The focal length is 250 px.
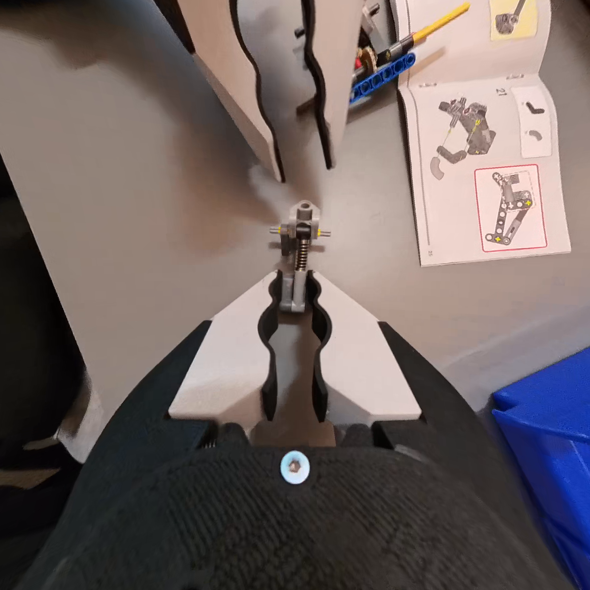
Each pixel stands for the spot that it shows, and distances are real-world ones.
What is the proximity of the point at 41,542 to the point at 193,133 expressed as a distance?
0.992 feet

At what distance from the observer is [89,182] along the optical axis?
0.183 meters

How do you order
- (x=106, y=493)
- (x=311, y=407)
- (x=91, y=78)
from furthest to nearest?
(x=91, y=78) > (x=311, y=407) > (x=106, y=493)

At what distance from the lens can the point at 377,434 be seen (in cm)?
6.2

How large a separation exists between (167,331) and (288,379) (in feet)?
0.296

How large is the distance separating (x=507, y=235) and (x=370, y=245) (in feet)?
0.313

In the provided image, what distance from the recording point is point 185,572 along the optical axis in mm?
38

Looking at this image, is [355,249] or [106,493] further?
[355,249]

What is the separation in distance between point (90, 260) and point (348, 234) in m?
0.185

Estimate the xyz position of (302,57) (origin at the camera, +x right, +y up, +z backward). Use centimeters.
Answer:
(0.6, 18.1, -18.9)

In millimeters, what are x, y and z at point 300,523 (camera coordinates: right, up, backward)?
(1, -39, -43)

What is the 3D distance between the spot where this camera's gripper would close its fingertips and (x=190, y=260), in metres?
0.079

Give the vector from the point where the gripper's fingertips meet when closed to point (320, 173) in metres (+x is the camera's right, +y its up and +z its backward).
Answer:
(0.019, 0.074, -0.028)

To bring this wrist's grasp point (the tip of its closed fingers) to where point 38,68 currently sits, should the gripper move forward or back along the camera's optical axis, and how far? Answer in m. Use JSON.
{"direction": "forward", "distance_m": 0.039}

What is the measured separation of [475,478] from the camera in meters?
0.052

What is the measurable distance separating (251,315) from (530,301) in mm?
192

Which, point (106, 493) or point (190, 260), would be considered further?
point (190, 260)

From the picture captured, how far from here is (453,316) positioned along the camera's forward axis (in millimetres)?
169

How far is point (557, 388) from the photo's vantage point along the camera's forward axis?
0.136 metres

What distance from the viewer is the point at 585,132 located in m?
0.179

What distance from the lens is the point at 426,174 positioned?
17.6 cm

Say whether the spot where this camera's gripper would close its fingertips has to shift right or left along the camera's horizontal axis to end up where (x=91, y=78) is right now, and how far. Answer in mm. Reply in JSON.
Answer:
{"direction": "left", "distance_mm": 156}

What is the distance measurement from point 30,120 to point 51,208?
72 mm

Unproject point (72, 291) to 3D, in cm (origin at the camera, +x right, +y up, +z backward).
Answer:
(-15.8, 0.3, -17.5)

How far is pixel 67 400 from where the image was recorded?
200mm

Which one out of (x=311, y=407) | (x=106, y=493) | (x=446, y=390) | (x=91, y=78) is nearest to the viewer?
(x=106, y=493)
